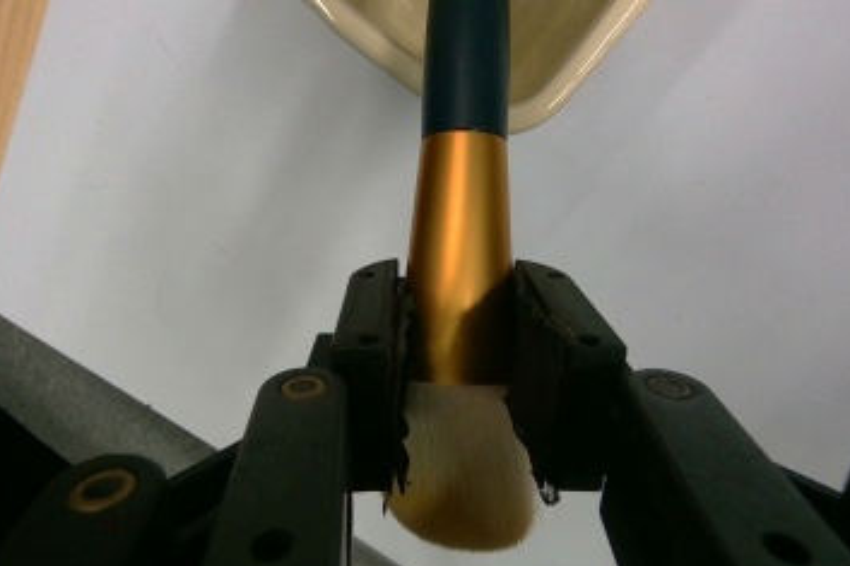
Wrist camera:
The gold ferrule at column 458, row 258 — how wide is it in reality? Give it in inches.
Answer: 0.7 in
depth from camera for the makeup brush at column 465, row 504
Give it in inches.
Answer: 3.6 in
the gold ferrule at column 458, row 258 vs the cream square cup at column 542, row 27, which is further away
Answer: the cream square cup
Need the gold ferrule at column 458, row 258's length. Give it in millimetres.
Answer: 47 mm
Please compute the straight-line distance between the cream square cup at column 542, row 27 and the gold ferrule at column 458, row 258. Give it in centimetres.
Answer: 15.5 cm
